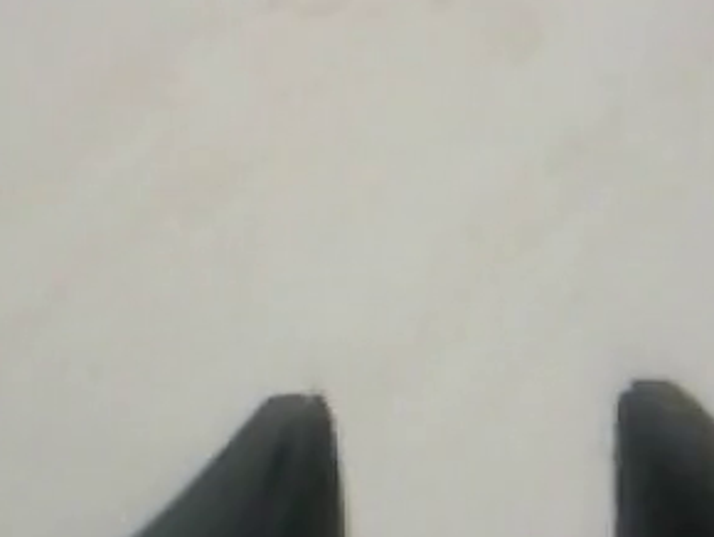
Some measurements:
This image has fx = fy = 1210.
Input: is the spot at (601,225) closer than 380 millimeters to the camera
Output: Yes
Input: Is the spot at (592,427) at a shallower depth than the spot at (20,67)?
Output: Yes
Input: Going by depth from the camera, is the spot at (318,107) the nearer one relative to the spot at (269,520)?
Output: No
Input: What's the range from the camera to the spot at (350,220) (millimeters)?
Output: 256 millimeters
